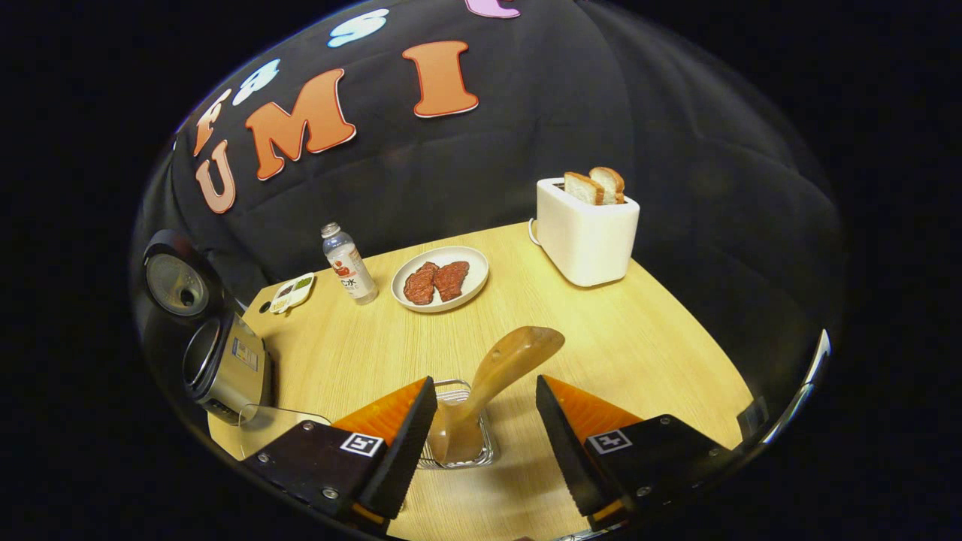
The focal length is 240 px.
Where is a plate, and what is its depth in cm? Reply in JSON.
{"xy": [449, 254], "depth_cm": 51.8}
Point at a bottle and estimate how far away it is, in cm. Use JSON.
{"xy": [339, 246], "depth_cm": 38.6}
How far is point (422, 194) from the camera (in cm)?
57.8
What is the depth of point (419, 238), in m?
0.656
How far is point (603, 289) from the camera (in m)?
0.381
